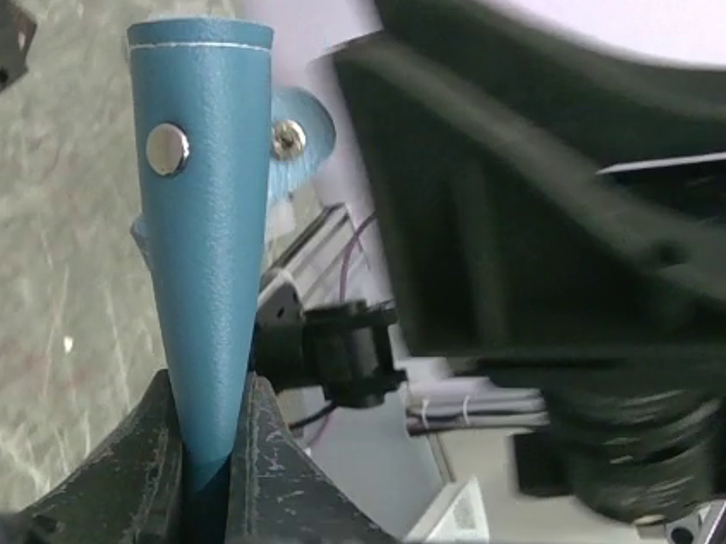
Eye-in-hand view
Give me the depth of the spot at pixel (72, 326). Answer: ~494mm
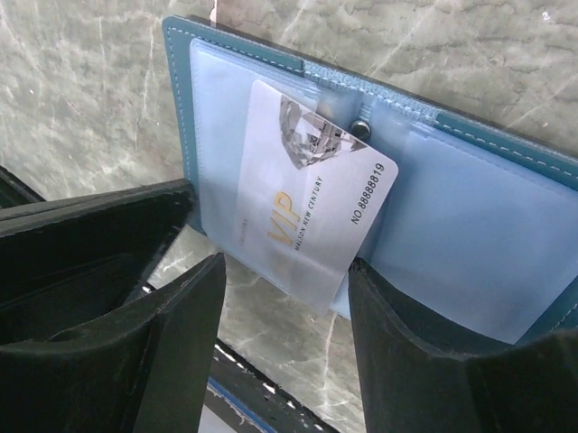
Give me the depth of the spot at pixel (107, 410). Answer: ~61mm
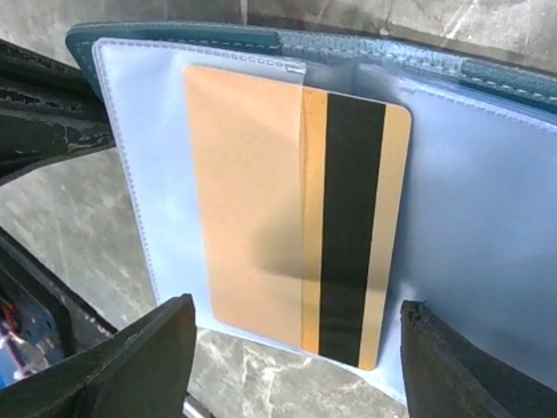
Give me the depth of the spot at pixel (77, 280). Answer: ~333mm
